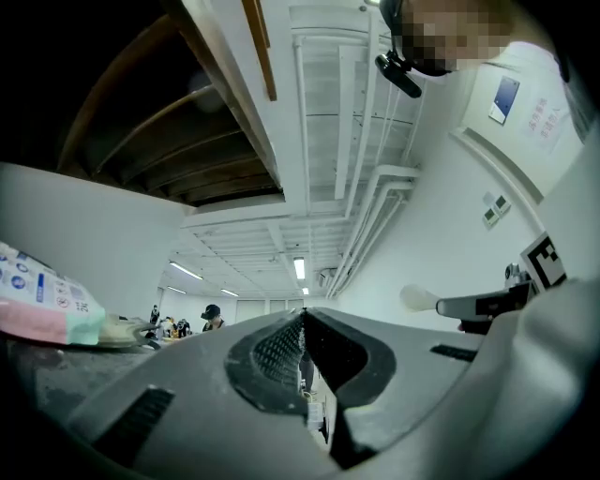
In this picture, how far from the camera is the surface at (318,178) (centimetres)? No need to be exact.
Roughly 158 centimetres from the viewpoint.
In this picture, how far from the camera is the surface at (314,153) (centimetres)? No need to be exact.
Roughly 132 centimetres from the viewpoint.
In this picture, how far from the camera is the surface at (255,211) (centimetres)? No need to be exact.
Roughly 163 centimetres from the viewpoint.
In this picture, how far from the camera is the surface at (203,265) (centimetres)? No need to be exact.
Roughly 347 centimetres from the viewpoint.
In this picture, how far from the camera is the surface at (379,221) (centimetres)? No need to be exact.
Roughly 185 centimetres from the viewpoint.
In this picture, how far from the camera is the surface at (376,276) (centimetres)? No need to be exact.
Roughly 227 centimetres from the viewpoint.
